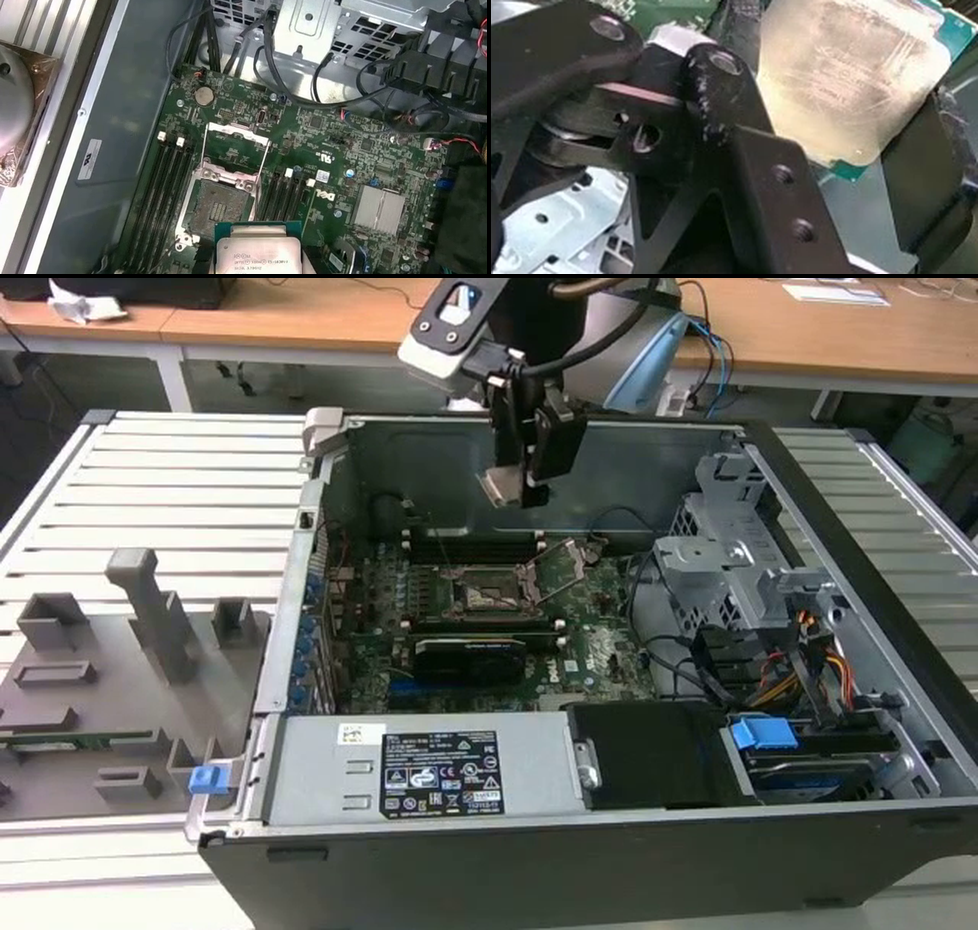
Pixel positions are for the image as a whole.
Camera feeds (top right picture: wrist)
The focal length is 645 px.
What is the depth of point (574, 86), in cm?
9.2
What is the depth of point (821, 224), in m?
0.081
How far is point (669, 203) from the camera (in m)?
0.103
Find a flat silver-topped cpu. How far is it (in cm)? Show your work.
Position in the image: (853, 59)
Opposite edges: (763, 15), (919, 106)
Span in pixels = √((919 - 763)² + (106 - 15)²) = 181 px
Actual span ≈ 4.2 cm
Depth = focal length · actual span / span in pixels = 645 · 4.2 / 181 = 15.0 cm
